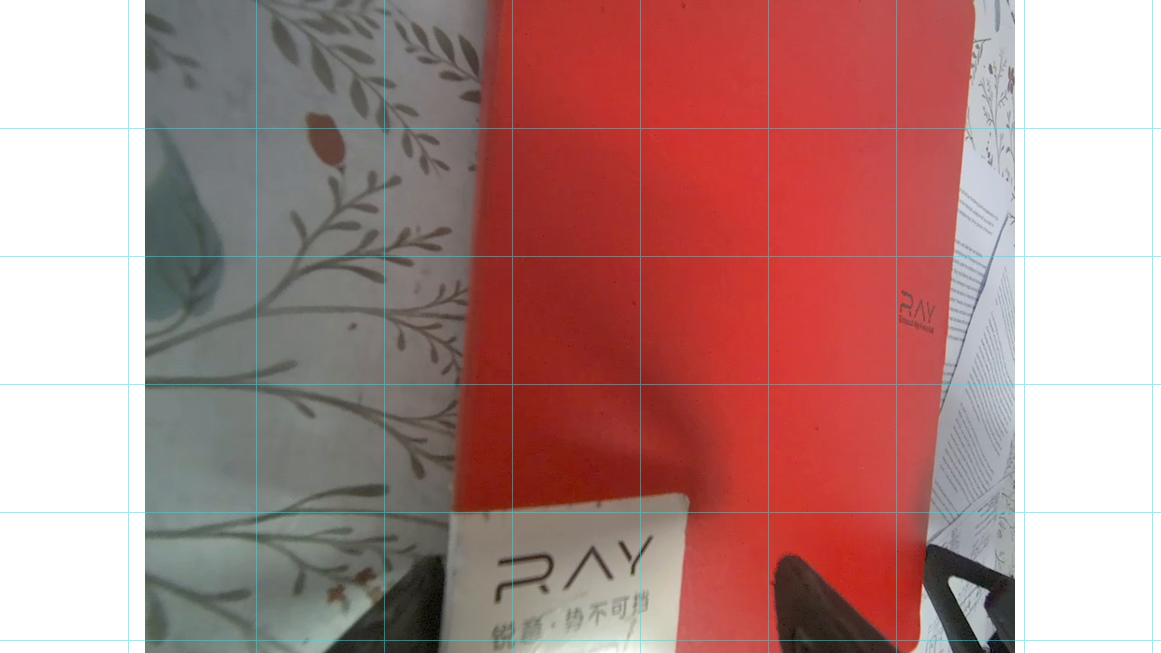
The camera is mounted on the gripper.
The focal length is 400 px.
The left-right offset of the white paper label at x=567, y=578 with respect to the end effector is 10 millimetres to the left.
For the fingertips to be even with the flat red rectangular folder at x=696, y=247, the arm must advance 43 millimetres.
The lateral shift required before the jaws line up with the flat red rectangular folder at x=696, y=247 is 22 millimetres to the right.
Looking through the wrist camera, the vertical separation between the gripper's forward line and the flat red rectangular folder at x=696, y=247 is 64 millimetres up.
